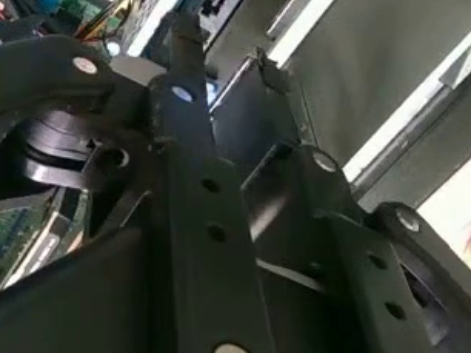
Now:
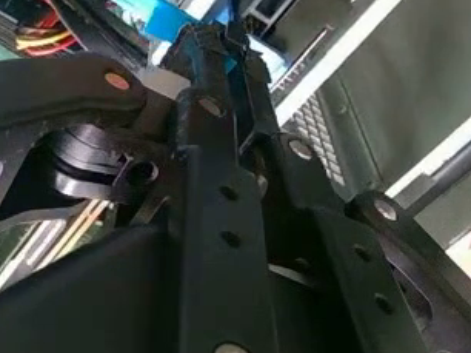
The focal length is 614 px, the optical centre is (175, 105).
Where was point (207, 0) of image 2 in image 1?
[143, 39]
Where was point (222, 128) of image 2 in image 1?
moved
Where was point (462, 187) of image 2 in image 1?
[377, 192]
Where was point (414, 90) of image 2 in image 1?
[358, 107]
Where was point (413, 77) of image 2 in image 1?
[358, 96]
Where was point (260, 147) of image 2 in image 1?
moved
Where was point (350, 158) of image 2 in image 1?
hidden
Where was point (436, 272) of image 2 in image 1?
on the gripper
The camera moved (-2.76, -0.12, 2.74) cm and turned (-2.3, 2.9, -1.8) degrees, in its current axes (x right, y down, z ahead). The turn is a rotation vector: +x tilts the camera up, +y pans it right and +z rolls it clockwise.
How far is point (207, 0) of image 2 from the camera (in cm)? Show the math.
Match in image 1: (143, 39)
Lens distortion: small
With the camera's turn undone = (143, 39) rotated by (2.3, -2.9, 1.8) degrees = (114, 12)
Shift in x = 114 - 207 = -93 px
Pixels from centre = 114 - 175 = -61 px
Depth = (focal length * move right - pixels from centre * move ahead) / shift = (614 * (-2.76) - (-61) * 2.74) / (-93) = (-1694.64 - (-167.14)) / (-93) = -1527.5 / (-93) = 16.4 cm
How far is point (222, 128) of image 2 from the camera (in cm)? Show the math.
Match in image 1: it moved, so can't triangulate
Estimated depth ≈ 11.2 cm
